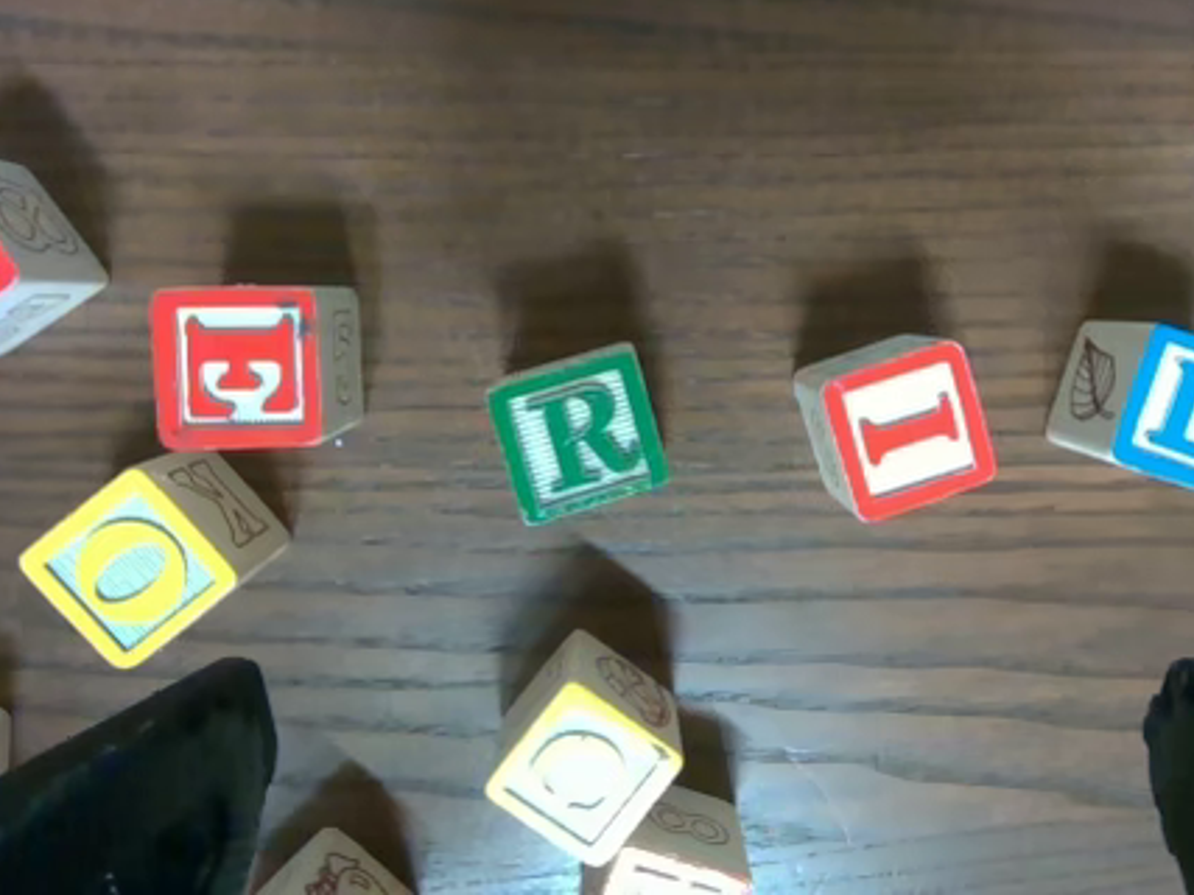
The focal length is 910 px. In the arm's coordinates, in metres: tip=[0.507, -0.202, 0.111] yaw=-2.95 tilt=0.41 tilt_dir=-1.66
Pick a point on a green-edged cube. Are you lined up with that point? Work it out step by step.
Green-edged cube: at (580, 443)
Where the gripper would land: (638, 507)
Offset right in the image ≈ -0.013 m
Offset up in the image ≈ 0.019 m
Image right, in the arm's axes = (cos(yaw), sin(yaw)) = (cos(-2.95), sin(-2.95)) = (-0.982, -0.190)
Image up, in the arm's axes = (-sin(yaw), cos(yaw)) = (0.190, -0.982)
Move = offset right * image right + offset up * image up = -0.013 * (-0.982, -0.190) + 0.019 * (0.190, -0.982) = (0.016, -0.016) m
Goal = tip + move = (0.507, -0.202) + (0.016, -0.016) = (0.523, -0.218) m
Length of the move = sqrt(0.016^2 + (-0.016)^2) = 0.023 m
Lined up (within 0.02 m)? 0.023 >= 0.02, so no
